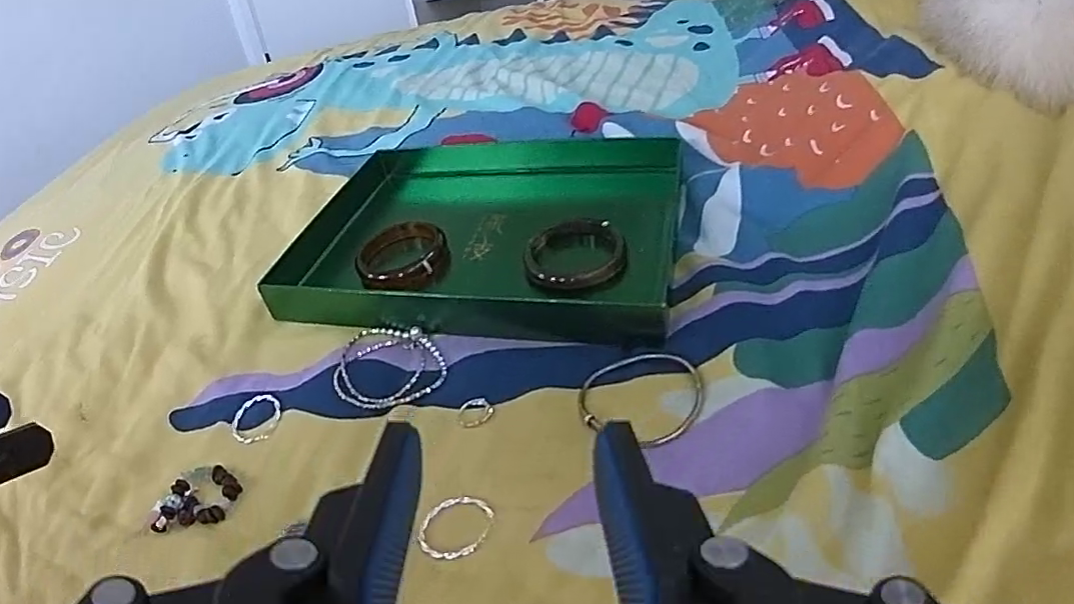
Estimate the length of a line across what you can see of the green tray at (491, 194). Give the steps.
Actual size ≈ 30.8 cm
Edges: (295, 240), (673, 240)
Size in the image = 673 - 295 = 378 px
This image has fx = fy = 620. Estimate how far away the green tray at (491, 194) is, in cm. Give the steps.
Distance from the camera = focal length × actual size / size in the image = 620 × 30.8 / 378 = 50.5 cm
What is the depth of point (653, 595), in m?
0.073
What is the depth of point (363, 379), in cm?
38.8
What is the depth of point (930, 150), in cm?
33.7
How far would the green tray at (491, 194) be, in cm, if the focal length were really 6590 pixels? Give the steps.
Distance from the camera = focal length × actual size / size in the image = 6590 × 30.8 / 378 = 537.0 cm
